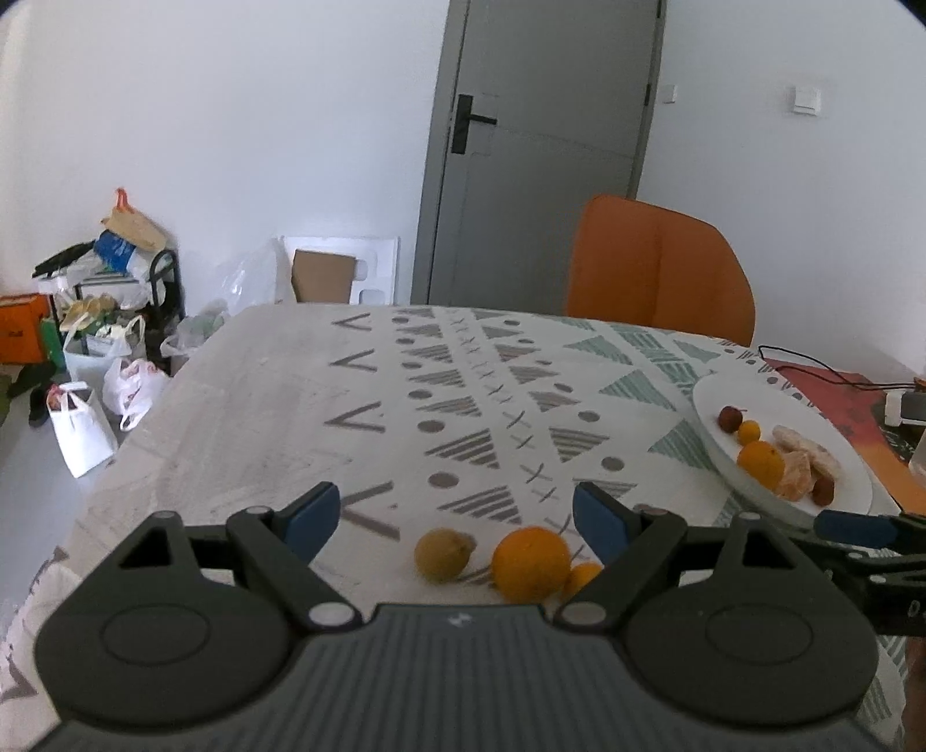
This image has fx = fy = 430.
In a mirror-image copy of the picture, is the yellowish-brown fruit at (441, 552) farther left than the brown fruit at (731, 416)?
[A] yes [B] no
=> [B]
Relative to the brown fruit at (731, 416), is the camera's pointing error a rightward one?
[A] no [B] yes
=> [A]
